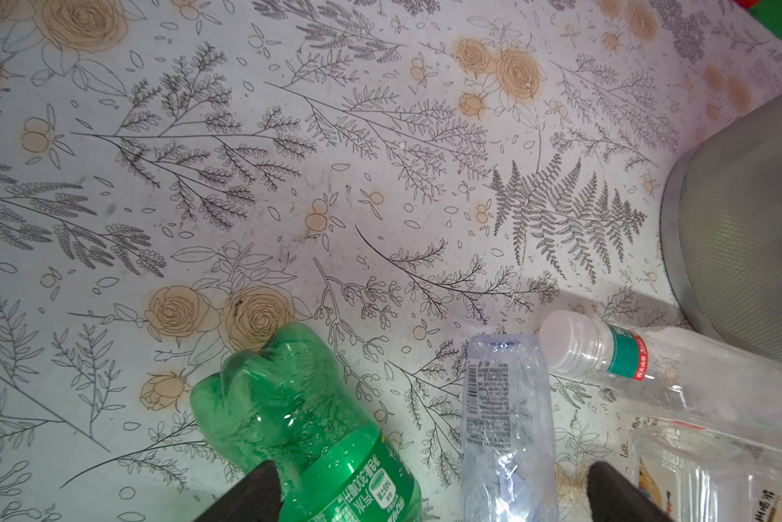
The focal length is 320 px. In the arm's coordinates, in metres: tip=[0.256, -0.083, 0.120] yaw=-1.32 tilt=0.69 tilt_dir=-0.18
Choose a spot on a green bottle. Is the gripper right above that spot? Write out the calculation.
Green bottle: pixel (274, 408)
Spot straight below the gripper: (381, 407)
Offset right in the picture ≈ -0.055 m
Offset up in the picture ≈ 0.011 m
Picture right, in the arm's axes = (cos(yaw), sin(yaw)) = (cos(-1.32), sin(-1.32)) = (0.248, -0.969)
Picture up, in the arm's axes = (-sin(yaw), cos(yaw)) = (0.969, 0.248)
Move = offset right × picture right + offset up × picture up = -0.055 × (0.248, -0.969) + 0.011 × (0.969, 0.248) = (-0.003, 0.056) m
Target = tip + move = (0.256, -0.083) + (-0.003, 0.056) = (0.253, -0.027) m
Distance to move = √((-0.003)² + 0.056²) = 0.056 m
Lined up (within 0.02 m)? 0.056 ≥ 0.02, so no
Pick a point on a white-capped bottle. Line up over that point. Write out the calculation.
White-capped bottle: pixel (709, 385)
Spot straight below the gripper: (381, 407)
Offset right in the picture ≈ 0.204 m
Offset up in the picture ≈ 0.011 m
Picture right, in the arm's axes = (cos(yaw), sin(yaw)) = (cos(-1.32), sin(-1.32)) = (0.248, -0.969)
Picture up, in the arm's axes = (-sin(yaw), cos(yaw)) = (0.969, 0.248)
Move = offset right × picture right + offset up × picture up = 0.204 × (0.248, -0.969) + 0.011 × (0.969, 0.248) = (0.061, -0.195) m
Target = tip + move = (0.256, -0.083) + (0.061, -0.195) = (0.317, -0.278) m
Distance to move = √(0.061² + (-0.195)²) = 0.204 m
Already lined up (within 0.02 m)? 0.204 ≥ 0.02, so no
